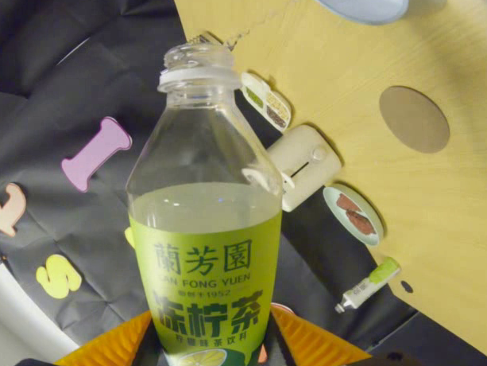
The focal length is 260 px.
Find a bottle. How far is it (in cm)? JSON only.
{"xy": [203, 181], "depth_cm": 8.1}
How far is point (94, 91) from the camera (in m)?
0.747
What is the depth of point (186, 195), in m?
0.080
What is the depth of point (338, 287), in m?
0.750
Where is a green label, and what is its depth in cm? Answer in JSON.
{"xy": [207, 272], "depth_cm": 8.3}
